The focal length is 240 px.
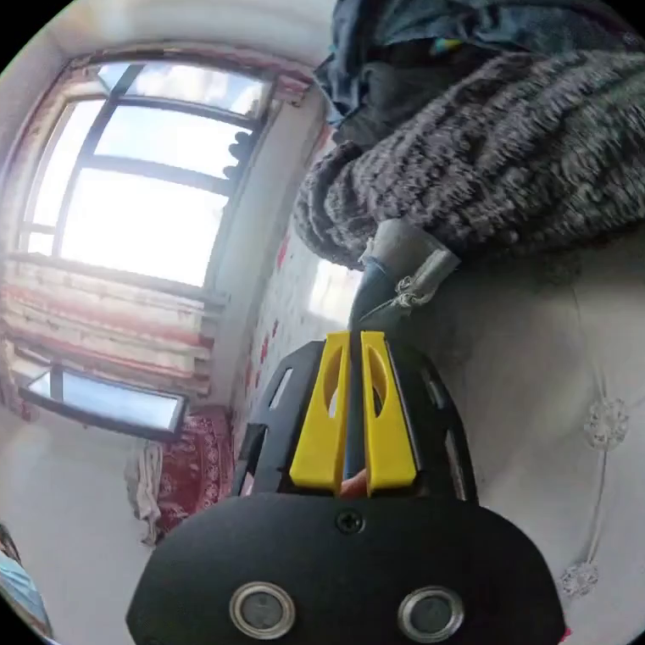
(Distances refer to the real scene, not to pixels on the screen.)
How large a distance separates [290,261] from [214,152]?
137.0 centimetres

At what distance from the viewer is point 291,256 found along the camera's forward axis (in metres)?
1.161

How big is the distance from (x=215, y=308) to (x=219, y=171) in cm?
112.8

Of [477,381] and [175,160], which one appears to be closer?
[477,381]

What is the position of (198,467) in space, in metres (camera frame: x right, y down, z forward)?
(-0.917, 1.018, 1.405)

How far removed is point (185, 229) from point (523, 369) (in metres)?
2.201

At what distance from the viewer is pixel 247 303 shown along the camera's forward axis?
6.034ft

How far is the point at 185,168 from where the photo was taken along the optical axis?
1.556 meters

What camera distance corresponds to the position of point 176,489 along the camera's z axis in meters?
1.196

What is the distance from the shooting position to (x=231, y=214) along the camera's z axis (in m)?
1.590

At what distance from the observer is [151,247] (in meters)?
1.659

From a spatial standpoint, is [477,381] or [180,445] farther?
[180,445]

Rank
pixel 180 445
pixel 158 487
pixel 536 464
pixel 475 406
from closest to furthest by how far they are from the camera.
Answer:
pixel 536 464
pixel 475 406
pixel 158 487
pixel 180 445

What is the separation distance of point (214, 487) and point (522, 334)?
1826mm

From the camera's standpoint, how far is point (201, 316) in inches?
68.15

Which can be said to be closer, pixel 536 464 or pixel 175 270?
pixel 536 464

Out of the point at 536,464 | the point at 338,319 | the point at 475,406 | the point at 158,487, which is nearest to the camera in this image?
the point at 536,464

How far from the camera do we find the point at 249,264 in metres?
1.752

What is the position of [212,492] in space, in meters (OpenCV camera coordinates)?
(-0.763, 1.109, 1.253)

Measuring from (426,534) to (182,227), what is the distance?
2218mm

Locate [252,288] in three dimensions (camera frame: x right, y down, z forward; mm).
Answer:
(-542, -266, 1818)

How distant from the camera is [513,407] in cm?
16.9

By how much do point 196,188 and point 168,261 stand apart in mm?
633
